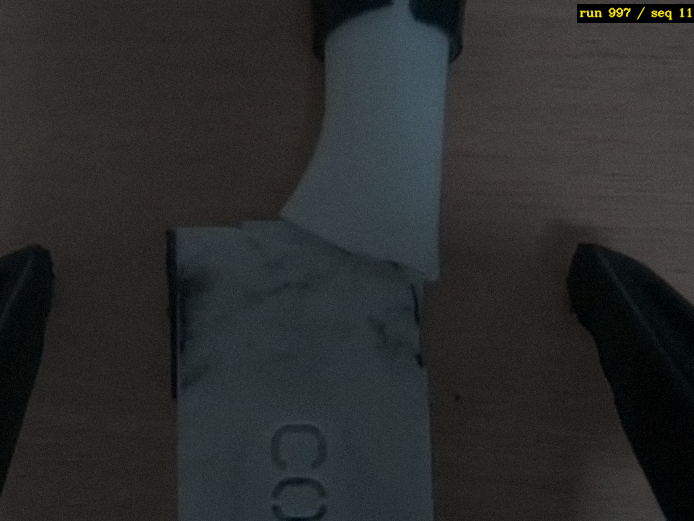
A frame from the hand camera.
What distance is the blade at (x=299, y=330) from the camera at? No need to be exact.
Approximately 120 millimeters

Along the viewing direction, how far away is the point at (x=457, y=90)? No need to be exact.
Approximately 149 millimeters

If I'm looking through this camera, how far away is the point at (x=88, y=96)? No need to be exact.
Approximately 142 millimeters

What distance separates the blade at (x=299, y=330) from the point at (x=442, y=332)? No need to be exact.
Approximately 34 millimeters

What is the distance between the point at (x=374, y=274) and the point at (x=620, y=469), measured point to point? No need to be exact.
Approximately 64 millimeters

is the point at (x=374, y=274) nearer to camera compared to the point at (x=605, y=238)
Yep

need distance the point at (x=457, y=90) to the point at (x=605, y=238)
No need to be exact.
Approximately 43 millimeters

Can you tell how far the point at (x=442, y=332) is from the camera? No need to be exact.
Approximately 140 millimeters

